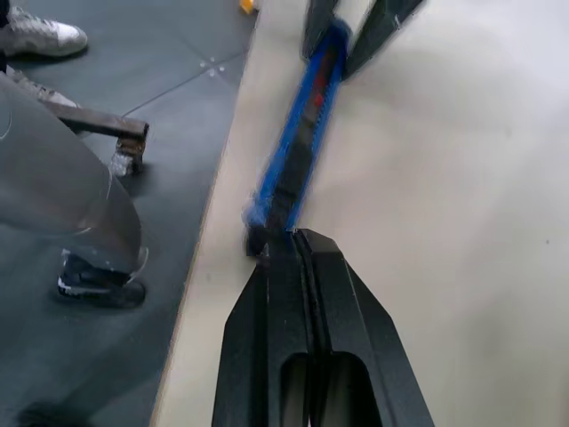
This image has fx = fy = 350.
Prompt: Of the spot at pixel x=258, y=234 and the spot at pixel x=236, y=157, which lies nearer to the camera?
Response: the spot at pixel x=258, y=234

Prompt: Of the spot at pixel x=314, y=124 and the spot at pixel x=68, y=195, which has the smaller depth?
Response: the spot at pixel x=314, y=124

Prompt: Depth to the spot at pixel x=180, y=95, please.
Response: 0.910m

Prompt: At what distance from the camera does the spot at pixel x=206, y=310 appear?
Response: 0.105m

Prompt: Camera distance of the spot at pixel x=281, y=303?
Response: 0.065m

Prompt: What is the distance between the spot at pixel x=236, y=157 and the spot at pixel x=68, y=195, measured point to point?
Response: 0.219m

